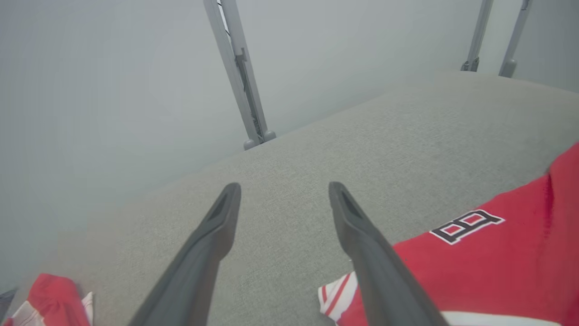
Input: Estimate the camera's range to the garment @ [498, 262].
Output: Approx. 18.6cm
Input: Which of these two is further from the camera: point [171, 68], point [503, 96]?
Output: Point [171, 68]
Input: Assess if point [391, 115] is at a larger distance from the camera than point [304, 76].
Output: No
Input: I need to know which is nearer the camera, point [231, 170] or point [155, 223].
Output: Point [155, 223]
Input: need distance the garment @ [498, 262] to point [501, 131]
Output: Approx. 24.9cm
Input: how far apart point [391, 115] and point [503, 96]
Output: Approx. 22.5cm
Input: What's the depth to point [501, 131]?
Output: Approx. 32.9cm
